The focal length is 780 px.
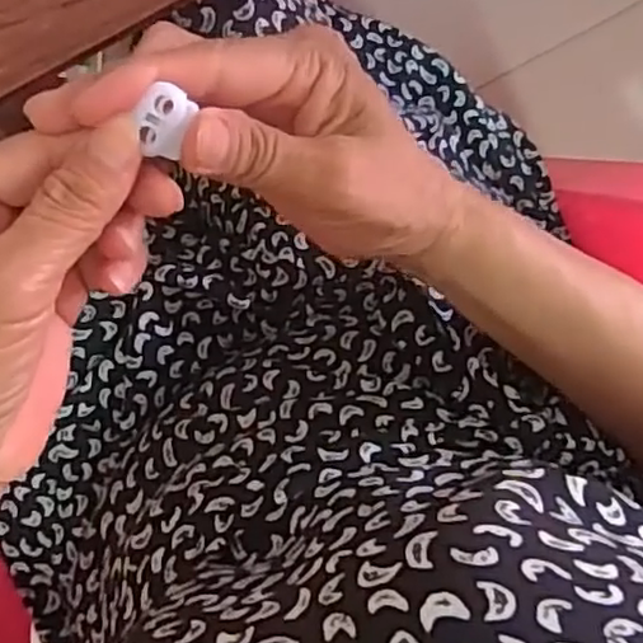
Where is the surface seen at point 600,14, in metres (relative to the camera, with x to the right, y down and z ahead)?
(0.300, -0.336, 0.833)

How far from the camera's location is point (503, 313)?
1.027ft

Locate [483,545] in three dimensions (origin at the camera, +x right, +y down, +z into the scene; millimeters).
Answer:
(41, 57, 218)

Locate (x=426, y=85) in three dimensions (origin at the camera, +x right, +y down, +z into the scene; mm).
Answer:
(71, -163, 524)

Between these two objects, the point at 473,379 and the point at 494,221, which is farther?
the point at 473,379

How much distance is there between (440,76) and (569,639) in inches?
15.95

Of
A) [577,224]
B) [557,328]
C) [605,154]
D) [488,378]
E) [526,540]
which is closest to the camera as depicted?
[526,540]

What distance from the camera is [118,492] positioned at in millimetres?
408

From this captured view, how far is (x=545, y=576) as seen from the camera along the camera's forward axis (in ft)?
0.692

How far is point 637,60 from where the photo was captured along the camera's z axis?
0.856 m

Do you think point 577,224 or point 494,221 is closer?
point 494,221

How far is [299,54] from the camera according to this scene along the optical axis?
0.798ft

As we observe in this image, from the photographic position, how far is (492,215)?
0.963ft

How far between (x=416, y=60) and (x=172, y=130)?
343mm

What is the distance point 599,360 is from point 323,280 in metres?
0.145

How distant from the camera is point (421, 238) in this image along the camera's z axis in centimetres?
28.4

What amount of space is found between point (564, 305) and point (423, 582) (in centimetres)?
13.7

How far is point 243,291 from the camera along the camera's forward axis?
16.46 inches

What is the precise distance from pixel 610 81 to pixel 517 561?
0.773 m

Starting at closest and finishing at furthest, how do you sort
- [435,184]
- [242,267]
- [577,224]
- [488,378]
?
[435,184] → [488,378] → [242,267] → [577,224]

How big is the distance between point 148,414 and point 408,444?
0.157 metres

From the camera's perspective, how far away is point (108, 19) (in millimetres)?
292

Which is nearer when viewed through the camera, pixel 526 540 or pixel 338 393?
pixel 526 540
